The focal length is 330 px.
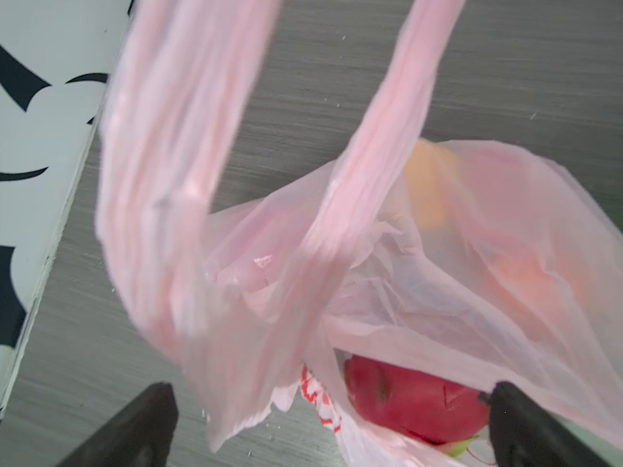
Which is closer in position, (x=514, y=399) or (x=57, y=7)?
(x=514, y=399)

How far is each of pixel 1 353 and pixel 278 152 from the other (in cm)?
40.4

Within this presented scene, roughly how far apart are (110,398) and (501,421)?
1.213 ft

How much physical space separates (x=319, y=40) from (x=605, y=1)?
0.283 m

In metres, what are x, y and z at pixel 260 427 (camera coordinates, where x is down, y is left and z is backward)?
(0.165, 0.046, -0.308)

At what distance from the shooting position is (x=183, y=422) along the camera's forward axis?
32.2 cm

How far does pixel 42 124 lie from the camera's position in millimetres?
407

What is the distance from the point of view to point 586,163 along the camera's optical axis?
0.283m

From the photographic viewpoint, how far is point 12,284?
0.409 meters

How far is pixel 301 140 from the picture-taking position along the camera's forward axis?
0.339 m

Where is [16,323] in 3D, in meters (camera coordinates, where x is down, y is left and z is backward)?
(0.103, 0.362, -0.420)

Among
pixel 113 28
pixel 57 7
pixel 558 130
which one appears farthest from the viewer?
pixel 113 28

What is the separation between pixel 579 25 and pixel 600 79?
0.186 feet

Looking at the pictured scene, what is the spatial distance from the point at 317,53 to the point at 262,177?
0.463 ft

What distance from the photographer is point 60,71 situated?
414mm

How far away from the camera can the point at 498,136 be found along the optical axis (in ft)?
0.990

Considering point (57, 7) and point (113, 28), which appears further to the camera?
point (113, 28)

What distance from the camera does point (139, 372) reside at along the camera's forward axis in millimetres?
337

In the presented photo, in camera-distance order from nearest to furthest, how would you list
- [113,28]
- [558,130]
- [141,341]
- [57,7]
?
[558,130], [141,341], [57,7], [113,28]

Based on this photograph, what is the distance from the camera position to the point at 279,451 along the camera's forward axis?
30.2 cm

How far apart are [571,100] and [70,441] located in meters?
0.574

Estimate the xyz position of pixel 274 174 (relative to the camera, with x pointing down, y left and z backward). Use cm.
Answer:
(-5.8, 3.8, -34.0)

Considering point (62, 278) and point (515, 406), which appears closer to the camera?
point (515, 406)
